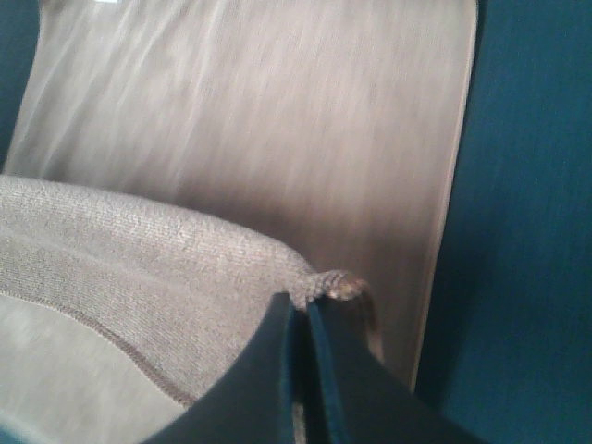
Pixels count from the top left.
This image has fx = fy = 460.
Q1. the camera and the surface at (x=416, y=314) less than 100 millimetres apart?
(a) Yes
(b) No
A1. b

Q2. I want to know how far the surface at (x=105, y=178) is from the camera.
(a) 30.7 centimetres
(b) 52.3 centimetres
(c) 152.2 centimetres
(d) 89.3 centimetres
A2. a

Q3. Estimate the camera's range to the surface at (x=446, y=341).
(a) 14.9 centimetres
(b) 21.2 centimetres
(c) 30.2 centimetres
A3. b

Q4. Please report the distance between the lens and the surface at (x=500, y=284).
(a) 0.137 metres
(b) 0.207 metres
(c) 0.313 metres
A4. b

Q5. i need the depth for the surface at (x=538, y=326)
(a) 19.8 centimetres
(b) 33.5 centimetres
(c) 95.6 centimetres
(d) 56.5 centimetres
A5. a

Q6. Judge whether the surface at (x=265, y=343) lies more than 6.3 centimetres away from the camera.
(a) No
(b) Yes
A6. b

